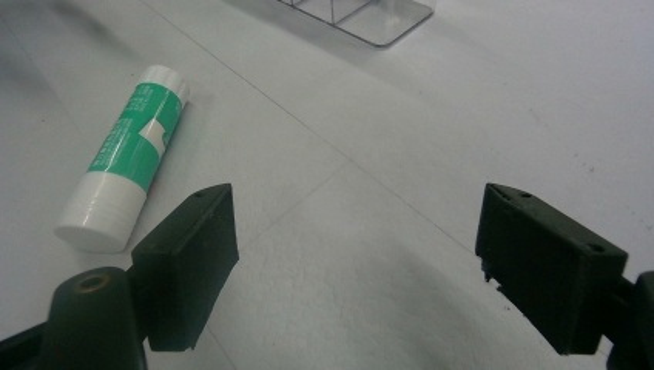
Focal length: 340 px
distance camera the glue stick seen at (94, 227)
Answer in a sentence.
It's roughly 12.8 cm from the lens.
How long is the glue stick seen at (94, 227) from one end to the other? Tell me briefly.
Somewhere around 9.8 cm.
